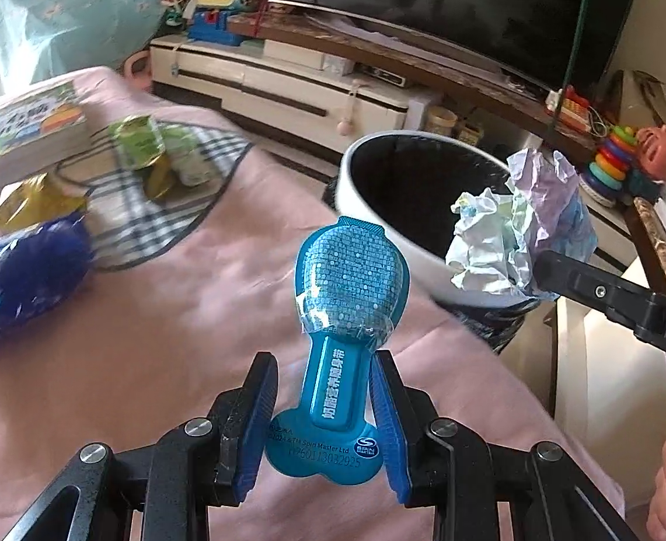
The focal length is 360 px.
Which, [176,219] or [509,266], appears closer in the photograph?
[509,266]

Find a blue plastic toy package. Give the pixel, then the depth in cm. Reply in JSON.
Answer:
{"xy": [338, 348], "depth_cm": 11.6}

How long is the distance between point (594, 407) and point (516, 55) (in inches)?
39.33

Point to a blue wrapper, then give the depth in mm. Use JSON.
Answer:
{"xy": [10, 284], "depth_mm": 129}

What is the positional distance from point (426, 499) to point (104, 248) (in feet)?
0.759

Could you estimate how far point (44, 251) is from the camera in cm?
14.5

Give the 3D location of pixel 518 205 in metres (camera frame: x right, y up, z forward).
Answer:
(0.085, 0.030, 0.148)

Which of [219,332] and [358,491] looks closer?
[358,491]

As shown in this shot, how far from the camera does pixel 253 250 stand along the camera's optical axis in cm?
22.6

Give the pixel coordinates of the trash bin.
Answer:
(378, 215)

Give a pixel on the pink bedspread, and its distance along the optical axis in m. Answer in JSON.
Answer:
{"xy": [220, 249], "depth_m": 0.222}

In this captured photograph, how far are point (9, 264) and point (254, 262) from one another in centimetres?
14.8

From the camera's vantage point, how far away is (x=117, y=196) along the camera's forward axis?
23.9 centimetres

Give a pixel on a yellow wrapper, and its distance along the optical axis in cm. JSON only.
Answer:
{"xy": [37, 203], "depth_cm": 17.2}

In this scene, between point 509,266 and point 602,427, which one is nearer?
point 509,266

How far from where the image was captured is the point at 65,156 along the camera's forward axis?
0.850 feet

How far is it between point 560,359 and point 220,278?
0.824 metres

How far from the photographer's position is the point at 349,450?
3.76 inches

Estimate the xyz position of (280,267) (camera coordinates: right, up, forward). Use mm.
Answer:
(-32, 2, 220)

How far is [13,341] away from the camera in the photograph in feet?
0.475

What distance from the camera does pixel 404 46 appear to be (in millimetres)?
918

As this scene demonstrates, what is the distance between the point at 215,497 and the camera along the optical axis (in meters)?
0.065
